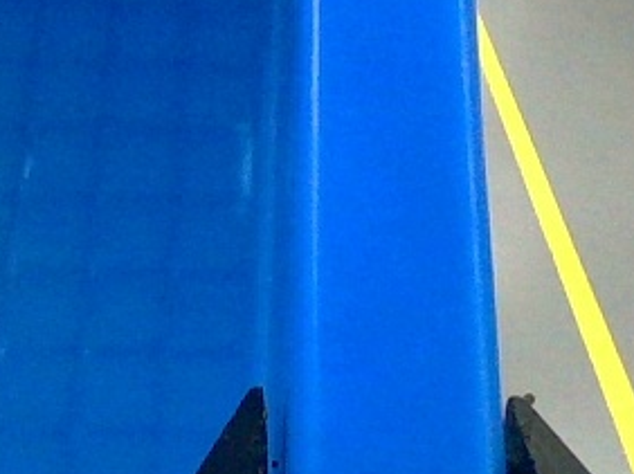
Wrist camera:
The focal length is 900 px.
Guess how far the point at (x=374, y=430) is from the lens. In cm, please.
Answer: 7.2
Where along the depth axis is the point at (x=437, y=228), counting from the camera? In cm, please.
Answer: 7.7
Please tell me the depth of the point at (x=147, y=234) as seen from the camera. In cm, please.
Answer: 23.9
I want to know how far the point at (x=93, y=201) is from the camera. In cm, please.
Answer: 24.1
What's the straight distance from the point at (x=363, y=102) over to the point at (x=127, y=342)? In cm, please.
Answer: 16.1
